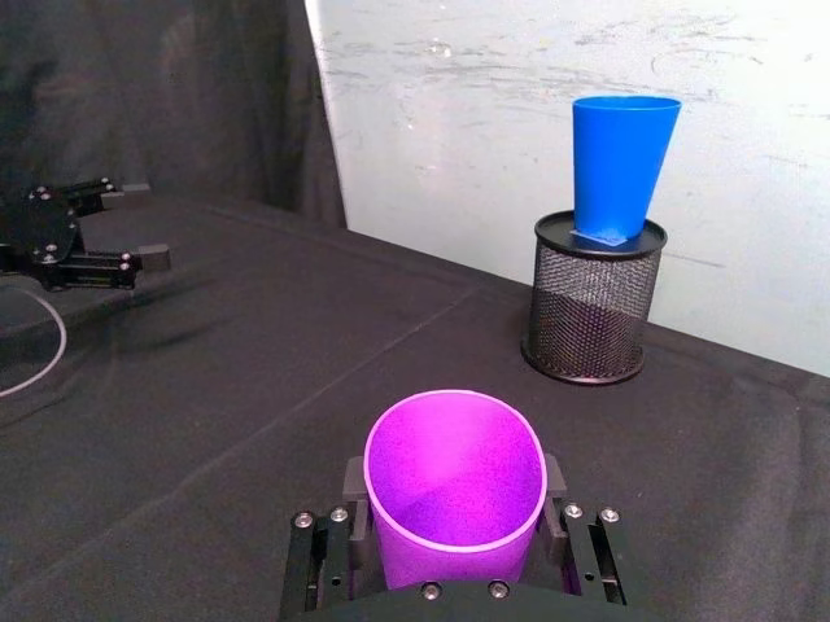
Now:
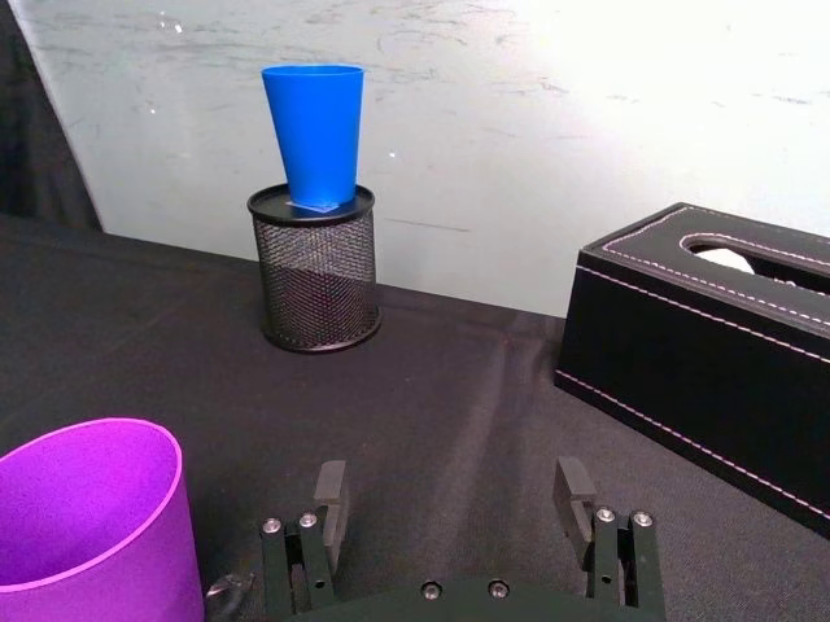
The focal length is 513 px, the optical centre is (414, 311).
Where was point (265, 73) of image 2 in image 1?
[576, 104]
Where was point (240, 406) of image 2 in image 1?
hidden
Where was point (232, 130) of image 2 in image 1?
[481, 146]
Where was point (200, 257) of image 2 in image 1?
[455, 269]
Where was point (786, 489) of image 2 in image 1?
out of view
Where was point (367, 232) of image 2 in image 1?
[652, 272]
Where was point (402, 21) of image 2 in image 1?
[685, 39]
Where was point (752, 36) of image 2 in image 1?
out of view
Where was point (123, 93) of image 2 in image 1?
[387, 110]
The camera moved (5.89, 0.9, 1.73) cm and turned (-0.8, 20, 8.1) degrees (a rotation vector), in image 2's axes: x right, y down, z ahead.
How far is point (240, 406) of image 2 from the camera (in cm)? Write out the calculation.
In image 1: hidden, so can't triangulate
Estimated depth ≈ 30.8 cm
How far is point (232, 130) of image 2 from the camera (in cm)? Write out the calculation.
In image 1: (481, 146)
Lens distortion: small
With the camera's turn undone = (481, 146) rotated by (0.8, -20, -8.1) degrees = (275, 139)
Disparity in x = 275 - 232 = 43 px
Pixels from centre = 275 - 414 = -139 px
Depth = (focal length · move right - pixels from centre · move ahead) / disparity = (513 · 5.89 - (-139) · 1.73) / 43 = (3021.57 - (-240.47)) / 43 = 3262.04 / 43 = 75.9 cm
